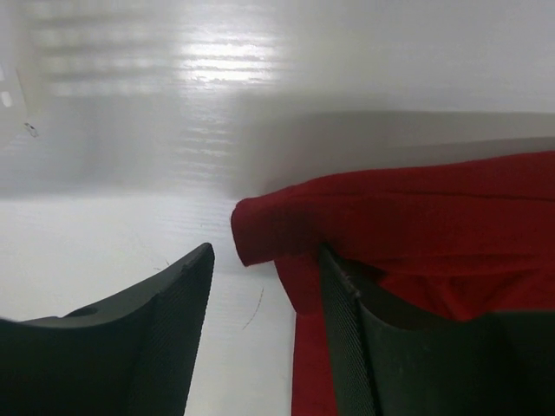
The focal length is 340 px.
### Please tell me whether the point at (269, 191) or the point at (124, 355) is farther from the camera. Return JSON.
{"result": "point at (269, 191)"}

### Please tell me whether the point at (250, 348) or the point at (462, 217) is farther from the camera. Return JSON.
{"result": "point at (250, 348)"}

